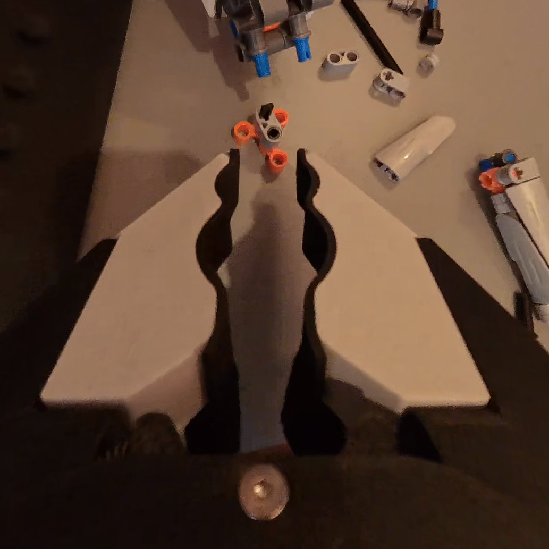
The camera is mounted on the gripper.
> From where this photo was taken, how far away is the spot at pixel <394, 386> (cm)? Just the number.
7.0
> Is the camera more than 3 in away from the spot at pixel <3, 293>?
yep
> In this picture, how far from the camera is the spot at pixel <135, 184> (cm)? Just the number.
16.1
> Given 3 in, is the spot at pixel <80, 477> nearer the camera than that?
yep
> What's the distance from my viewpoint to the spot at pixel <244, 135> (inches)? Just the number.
6.6
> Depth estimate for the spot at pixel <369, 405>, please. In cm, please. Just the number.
7.2
